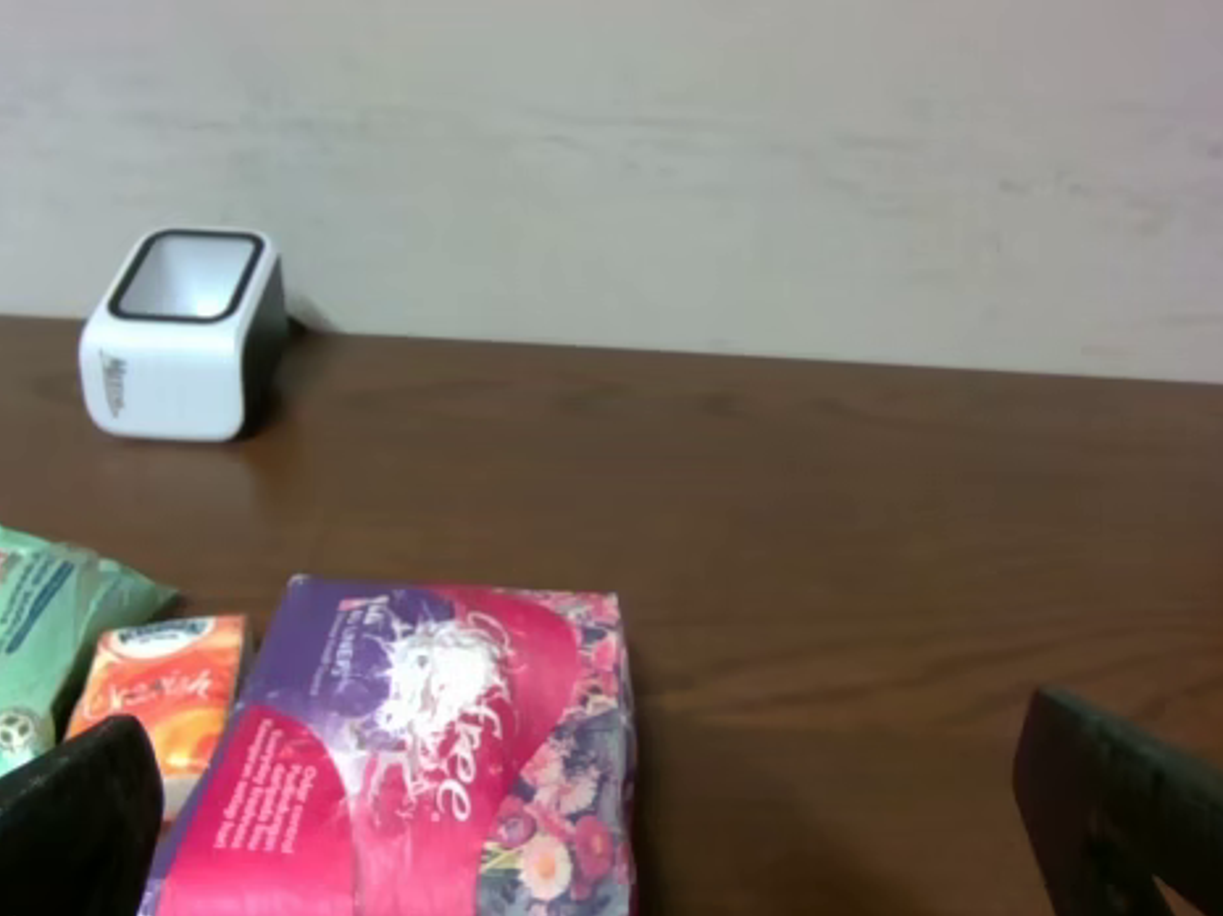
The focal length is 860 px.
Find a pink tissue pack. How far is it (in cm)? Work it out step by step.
Pixel: (403, 819)
Opposite edges: (214, 762), (632, 762)
Span in pixels = 632 - 214 = 418 px
Physical span: about 11.2 cm
Distance from the camera = focal length * physical span / span in pixels = 860 * 11.2 / 418 = 23.0 cm
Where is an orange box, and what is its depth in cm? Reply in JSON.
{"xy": [164, 667], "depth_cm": 28.8}
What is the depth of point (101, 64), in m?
0.506
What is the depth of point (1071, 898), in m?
0.085
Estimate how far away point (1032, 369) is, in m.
0.601
